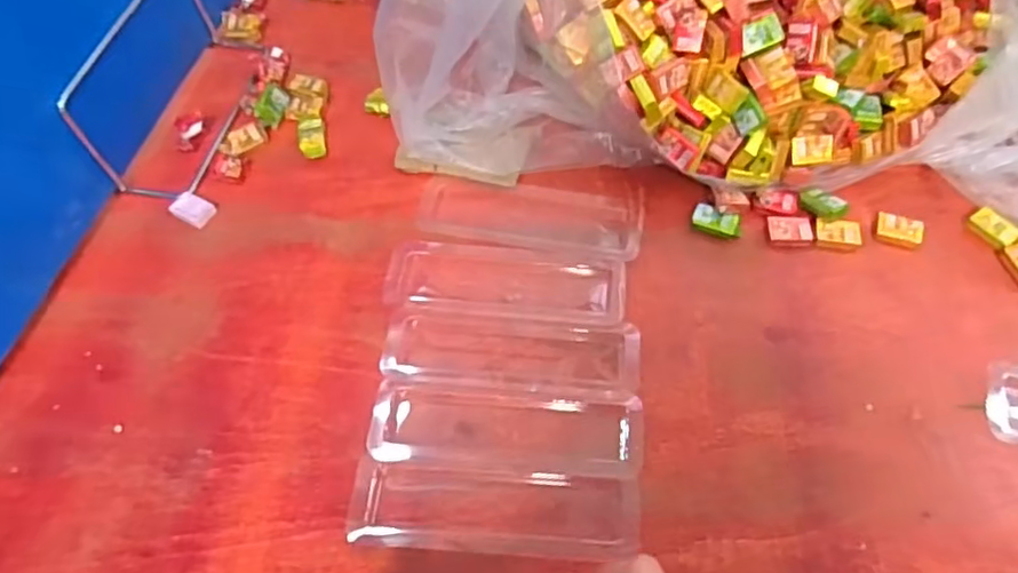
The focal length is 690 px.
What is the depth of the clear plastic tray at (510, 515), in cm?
33.8
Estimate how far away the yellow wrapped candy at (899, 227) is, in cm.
41.3
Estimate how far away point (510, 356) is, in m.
0.377
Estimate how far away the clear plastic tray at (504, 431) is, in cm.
35.8
